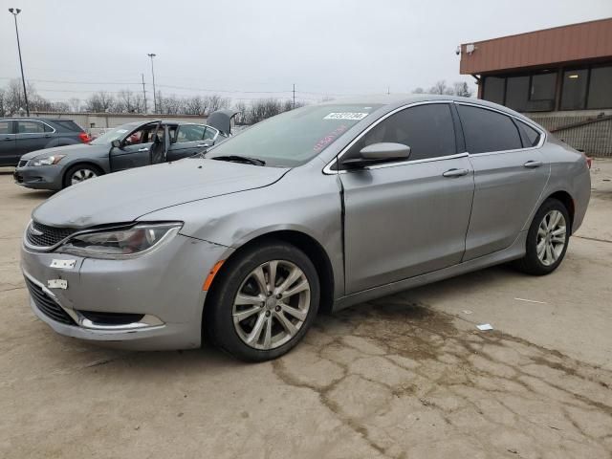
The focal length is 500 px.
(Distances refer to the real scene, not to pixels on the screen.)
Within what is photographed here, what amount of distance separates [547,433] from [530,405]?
0.73ft

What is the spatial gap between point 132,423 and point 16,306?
1.95 m

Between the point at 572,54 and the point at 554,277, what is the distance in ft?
66.6

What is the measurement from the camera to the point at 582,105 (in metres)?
22.4

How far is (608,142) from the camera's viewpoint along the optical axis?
800 inches

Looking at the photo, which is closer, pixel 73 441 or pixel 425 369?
pixel 73 441

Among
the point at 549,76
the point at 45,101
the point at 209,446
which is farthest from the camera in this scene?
the point at 45,101

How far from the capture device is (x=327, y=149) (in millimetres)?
3148

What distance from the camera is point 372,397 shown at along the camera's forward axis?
8.36 feet

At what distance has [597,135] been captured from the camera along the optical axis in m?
20.7

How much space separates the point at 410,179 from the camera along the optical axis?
337 cm

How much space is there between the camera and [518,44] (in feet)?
73.9

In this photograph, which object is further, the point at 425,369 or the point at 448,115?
the point at 448,115

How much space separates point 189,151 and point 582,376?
814 centimetres

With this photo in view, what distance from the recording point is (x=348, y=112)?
140 inches

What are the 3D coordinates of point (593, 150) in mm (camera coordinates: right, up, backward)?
(11885, 3263, -20781)

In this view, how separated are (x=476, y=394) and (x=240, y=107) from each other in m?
70.1

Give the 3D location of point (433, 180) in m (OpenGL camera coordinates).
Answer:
(0.89, 0.34, -3.49)

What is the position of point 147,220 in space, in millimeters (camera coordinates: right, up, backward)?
(-785, 45, -2492)

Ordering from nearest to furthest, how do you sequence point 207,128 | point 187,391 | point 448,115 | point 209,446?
1. point 209,446
2. point 187,391
3. point 448,115
4. point 207,128

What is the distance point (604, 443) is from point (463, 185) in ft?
6.30

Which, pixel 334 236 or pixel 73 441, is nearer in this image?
pixel 73 441

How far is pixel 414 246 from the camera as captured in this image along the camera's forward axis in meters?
3.43
